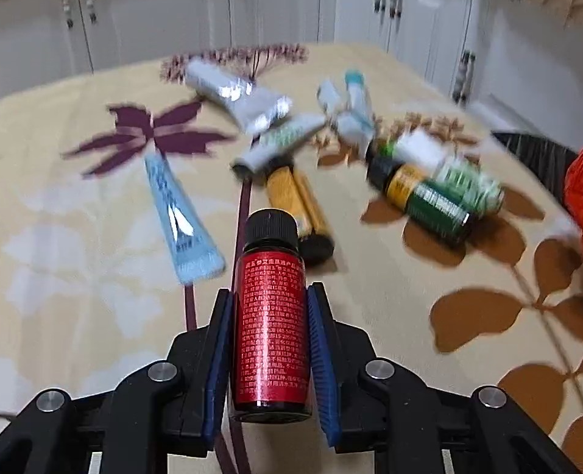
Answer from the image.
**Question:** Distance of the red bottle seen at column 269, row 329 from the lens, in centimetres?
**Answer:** 10.2 centimetres

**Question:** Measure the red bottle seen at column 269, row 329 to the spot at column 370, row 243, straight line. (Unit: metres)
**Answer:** 0.105 metres

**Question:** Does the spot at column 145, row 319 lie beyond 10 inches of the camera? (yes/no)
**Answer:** no

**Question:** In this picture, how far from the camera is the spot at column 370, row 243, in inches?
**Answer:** 7.6 inches

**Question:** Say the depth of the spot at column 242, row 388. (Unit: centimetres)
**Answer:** 9.4 centimetres

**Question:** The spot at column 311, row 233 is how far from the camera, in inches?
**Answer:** 6.6 inches

